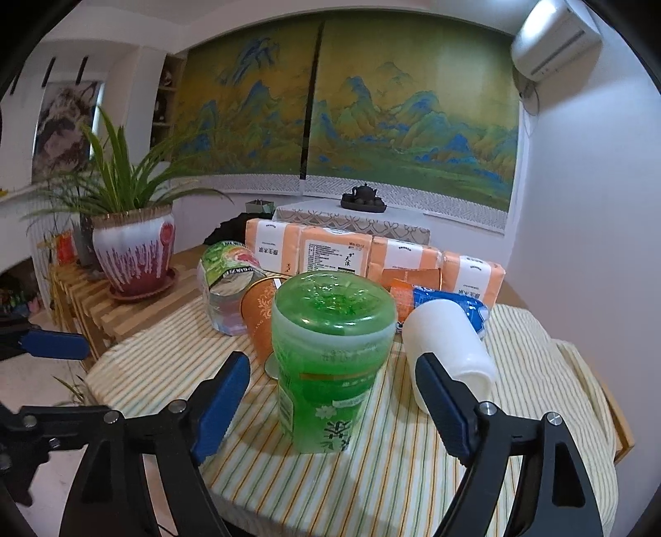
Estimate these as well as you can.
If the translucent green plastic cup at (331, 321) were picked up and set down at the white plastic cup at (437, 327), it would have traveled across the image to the right.
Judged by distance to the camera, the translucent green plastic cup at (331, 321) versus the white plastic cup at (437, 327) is closer.
